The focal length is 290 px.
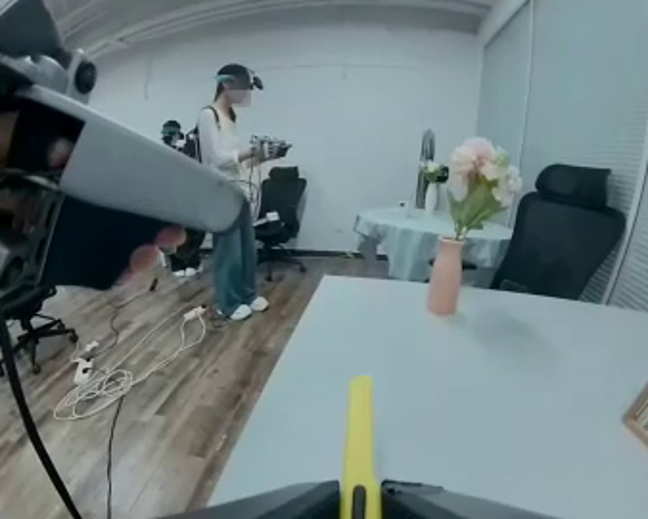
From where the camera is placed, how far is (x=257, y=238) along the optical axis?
3178mm

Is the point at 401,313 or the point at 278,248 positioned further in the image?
the point at 278,248

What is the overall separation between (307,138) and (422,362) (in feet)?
11.717

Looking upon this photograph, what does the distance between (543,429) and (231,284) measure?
2.255 metres

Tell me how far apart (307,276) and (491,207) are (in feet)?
9.410

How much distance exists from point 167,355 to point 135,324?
2.295ft

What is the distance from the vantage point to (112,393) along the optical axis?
54.16 inches

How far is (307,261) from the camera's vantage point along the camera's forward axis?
3.805 meters

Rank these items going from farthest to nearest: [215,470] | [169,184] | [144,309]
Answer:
[144,309], [215,470], [169,184]

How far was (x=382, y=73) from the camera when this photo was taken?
3.160 metres

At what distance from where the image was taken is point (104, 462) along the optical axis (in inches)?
36.22

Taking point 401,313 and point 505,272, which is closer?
point 401,313

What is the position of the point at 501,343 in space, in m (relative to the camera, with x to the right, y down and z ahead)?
(0.283, 0.123, 0.395)

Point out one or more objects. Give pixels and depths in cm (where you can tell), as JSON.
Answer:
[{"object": "person", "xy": [221, 140]}, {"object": "yellow utility knife", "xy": [359, 428], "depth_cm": 12.2}]

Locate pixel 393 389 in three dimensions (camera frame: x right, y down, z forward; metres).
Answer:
(0.080, 0.148, 0.301)

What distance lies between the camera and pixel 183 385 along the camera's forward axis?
1478 mm

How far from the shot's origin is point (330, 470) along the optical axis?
0.199m

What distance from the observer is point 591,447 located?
0.184m
